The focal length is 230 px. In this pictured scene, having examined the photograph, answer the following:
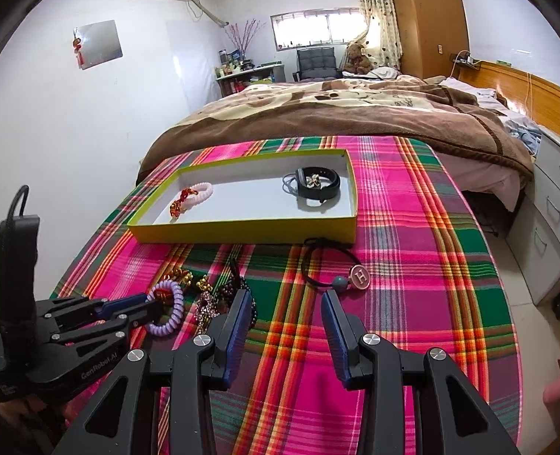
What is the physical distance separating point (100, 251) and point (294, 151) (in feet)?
1.133

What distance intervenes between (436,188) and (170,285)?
329mm

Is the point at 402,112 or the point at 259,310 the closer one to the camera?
the point at 259,310

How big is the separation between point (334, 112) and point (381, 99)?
0.348 m

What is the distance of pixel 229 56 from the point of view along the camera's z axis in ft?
7.555

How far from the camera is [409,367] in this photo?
2.43 inches

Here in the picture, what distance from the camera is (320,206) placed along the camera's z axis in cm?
25.5

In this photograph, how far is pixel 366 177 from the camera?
28.9 centimetres

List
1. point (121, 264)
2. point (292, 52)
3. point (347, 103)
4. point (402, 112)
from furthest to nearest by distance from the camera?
point (292, 52) → point (347, 103) → point (402, 112) → point (121, 264)

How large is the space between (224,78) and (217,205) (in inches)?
106.67

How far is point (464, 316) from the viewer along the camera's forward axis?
0.124m

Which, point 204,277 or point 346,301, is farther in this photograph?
point 204,277

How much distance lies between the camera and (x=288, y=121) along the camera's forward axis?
751 millimetres

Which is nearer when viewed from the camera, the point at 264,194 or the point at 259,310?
the point at 259,310

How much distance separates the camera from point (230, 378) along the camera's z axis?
66 mm

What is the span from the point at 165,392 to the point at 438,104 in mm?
1354

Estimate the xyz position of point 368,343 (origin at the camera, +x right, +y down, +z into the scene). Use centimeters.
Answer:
(3.3, 4.3, 7.3)

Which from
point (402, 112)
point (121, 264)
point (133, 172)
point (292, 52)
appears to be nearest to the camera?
point (121, 264)

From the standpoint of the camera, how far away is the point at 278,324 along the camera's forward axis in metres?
0.160

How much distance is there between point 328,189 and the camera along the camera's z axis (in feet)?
0.812

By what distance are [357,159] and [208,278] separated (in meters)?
0.275

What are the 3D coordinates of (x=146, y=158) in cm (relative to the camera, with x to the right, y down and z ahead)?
(-60.2, -31.9, 86.9)

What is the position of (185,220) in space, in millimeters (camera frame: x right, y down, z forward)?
(-126, -10, 287)
